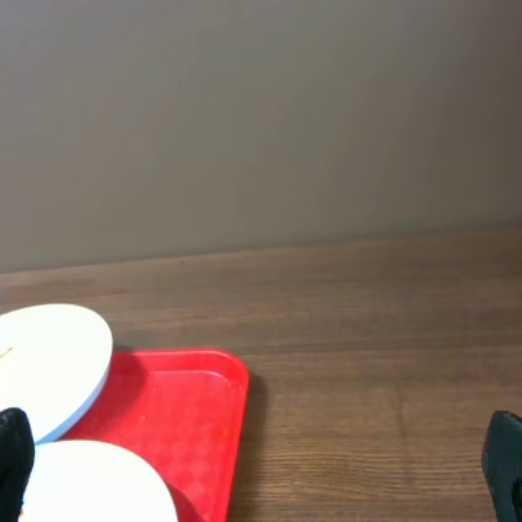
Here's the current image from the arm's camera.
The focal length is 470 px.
Q: How far ahead along the tool axis is the tray seen at (167, 408) from the TCP? Tell me briefly.
A: Estimated 21.7 cm.
Q: how far till the fingertips are even with the plate seen at (28, 361)
Tell me briefly.
A: About 27.9 cm along the axis.
Q: sideways offset the plate seen at (28, 361) vs gripper
Tell me briefly.
A: That's 21.4 cm to the left.
Q: Should you shift left or right to be lined up with the tray seen at (167, 408)? Tell me briefly.
A: I'd say left.
